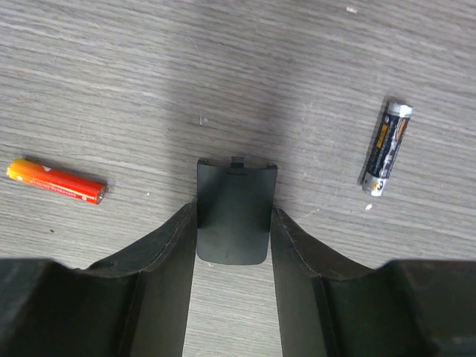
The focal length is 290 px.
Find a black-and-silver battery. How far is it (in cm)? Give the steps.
Position in the image: (387, 149)
Opposite edges: (369, 193), (401, 104)
Size in pixels = sqrt((401 - 369)**2 + (193 - 104)**2) = 95 px
True size ~ 4.1 cm
Distance = focal length * true size / size in pixels = 290 * 4.1 / 95 = 12.5 cm
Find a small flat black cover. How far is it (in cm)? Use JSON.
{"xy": [234, 212], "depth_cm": 14.0}
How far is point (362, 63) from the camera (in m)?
0.121
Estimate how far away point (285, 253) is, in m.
0.096
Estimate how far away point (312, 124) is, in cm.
13.2
